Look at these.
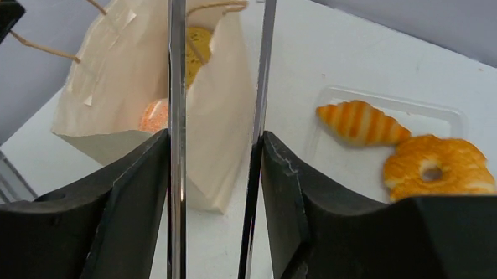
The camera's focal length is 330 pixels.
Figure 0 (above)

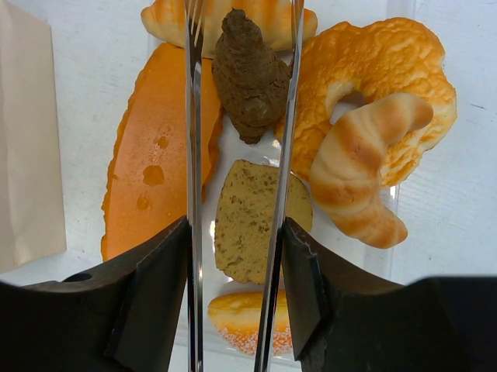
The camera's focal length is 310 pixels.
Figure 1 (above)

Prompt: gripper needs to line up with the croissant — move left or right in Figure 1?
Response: right

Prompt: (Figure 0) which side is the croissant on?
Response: right

